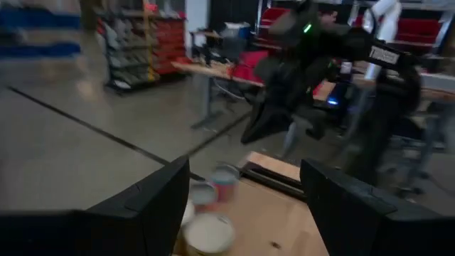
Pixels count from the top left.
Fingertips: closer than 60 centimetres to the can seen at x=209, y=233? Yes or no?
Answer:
Yes
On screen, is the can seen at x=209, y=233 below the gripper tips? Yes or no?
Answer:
Yes
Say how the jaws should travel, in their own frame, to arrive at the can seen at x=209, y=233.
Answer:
3.8 centimetres to the left, 18.8 centimetres down, 15.4 centimetres forward
